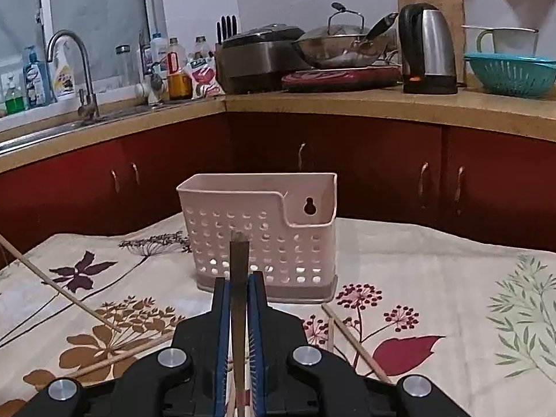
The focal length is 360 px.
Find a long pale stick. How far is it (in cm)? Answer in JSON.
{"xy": [357, 346], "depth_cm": 32.7}
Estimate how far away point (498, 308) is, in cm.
32.3
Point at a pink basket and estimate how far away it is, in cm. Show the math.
Location: (293, 265)
Endpoints: (190, 238), (336, 237)
Size in the image = sqrt((336 - 190)^2 + (238 - 237)^2) = 146 px
Real size ≈ 17.9 cm
Distance = focal length * real size / size in the image = 360 * 17.9 / 146 = 44.1 cm
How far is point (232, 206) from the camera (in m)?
0.40
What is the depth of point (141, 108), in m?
1.26
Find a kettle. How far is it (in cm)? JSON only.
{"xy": [425, 38], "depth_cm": 68.4}
